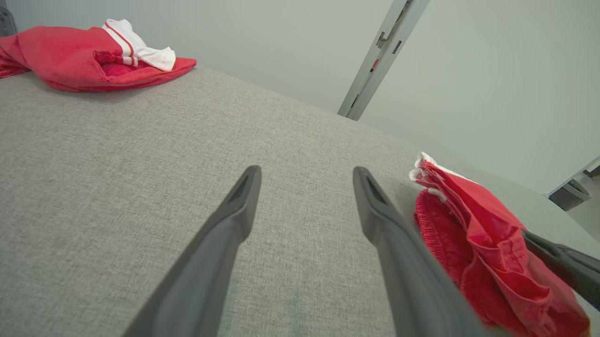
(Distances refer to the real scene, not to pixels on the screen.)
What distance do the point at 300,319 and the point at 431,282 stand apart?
125mm

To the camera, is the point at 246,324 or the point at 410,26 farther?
the point at 410,26

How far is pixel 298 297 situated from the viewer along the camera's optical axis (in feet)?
0.52

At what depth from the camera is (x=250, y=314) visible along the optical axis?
144 millimetres

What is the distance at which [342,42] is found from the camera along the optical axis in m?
0.61

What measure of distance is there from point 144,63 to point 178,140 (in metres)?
0.16

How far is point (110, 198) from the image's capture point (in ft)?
0.54

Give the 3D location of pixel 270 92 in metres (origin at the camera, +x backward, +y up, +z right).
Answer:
(-0.404, 0.121, -0.053)

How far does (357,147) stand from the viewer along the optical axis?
0.34m

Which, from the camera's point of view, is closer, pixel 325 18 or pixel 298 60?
pixel 325 18

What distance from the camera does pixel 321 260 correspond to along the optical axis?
7.28 inches

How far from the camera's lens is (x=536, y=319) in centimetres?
15.1

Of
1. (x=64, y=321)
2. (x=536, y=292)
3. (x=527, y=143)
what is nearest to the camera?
(x=64, y=321)

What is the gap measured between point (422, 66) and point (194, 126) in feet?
2.12

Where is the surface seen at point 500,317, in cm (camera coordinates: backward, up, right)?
(-16.9, -12.3, 15.6)

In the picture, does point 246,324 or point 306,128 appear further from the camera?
point 306,128

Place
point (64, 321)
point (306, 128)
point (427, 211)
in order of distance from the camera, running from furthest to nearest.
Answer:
point (306, 128), point (427, 211), point (64, 321)

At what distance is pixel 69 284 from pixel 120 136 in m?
0.13

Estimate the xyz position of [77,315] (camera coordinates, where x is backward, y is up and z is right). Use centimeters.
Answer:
(-11.6, -8.5, -12.2)

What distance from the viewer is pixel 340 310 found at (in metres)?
0.16

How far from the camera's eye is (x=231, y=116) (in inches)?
11.33

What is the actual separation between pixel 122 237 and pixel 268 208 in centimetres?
10.6

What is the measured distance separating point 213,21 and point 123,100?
0.44 m
